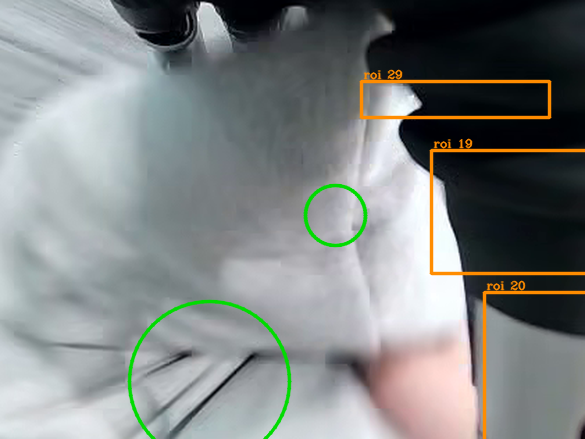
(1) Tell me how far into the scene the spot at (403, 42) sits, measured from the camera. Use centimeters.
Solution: 6.2
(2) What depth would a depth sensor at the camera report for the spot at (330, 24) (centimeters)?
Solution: 12.4
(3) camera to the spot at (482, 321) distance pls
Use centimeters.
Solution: 7.5
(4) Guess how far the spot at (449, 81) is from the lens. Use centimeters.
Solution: 5.7
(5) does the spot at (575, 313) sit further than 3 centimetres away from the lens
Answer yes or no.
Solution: Yes
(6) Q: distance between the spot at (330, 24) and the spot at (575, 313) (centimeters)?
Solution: 9.7
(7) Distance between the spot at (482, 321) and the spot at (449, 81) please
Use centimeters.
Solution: 4.2
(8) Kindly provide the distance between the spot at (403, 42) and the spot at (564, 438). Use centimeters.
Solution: 6.8
